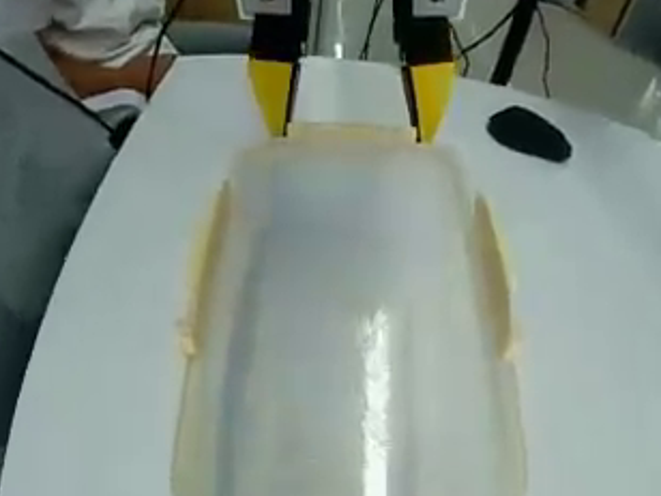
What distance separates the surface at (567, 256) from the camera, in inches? 15
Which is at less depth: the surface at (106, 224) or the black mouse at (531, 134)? surface at (106, 224)
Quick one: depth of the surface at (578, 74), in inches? 104
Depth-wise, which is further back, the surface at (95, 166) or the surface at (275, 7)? surface at (95, 166)
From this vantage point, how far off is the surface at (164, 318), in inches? 11
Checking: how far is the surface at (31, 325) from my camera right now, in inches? 12
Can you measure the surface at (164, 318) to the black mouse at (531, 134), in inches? 16
